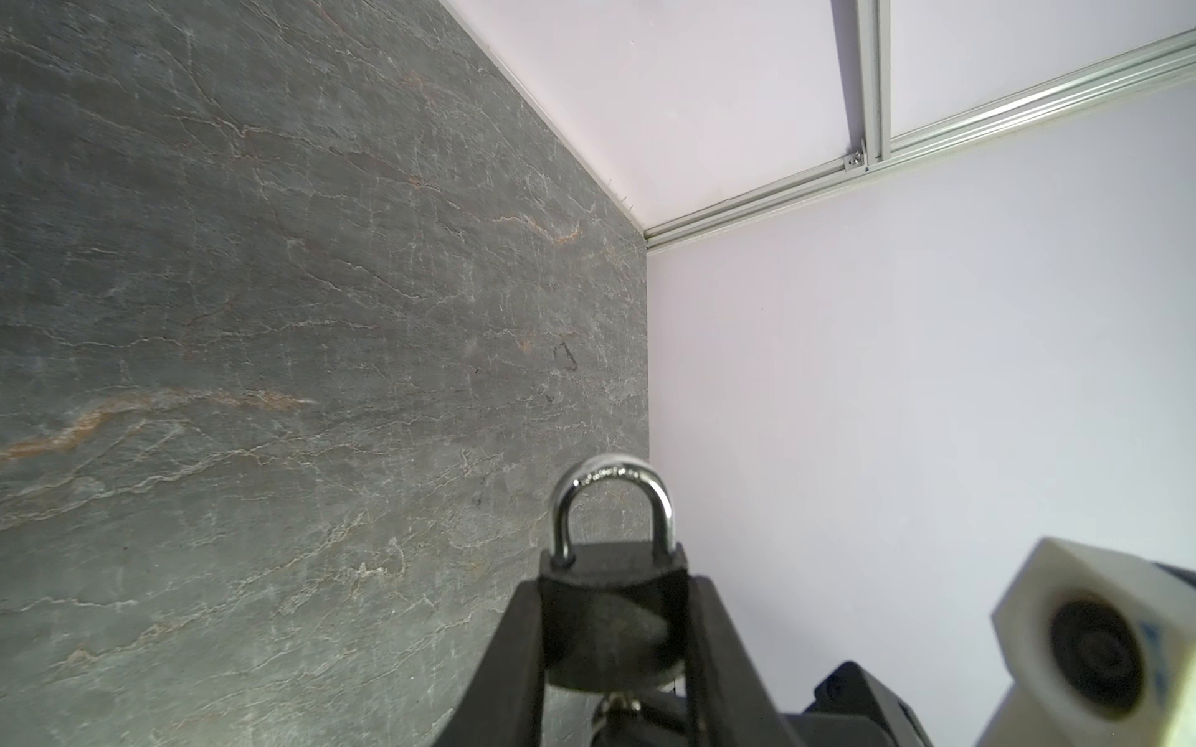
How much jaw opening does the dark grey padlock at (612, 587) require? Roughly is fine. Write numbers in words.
thirty-one millimetres
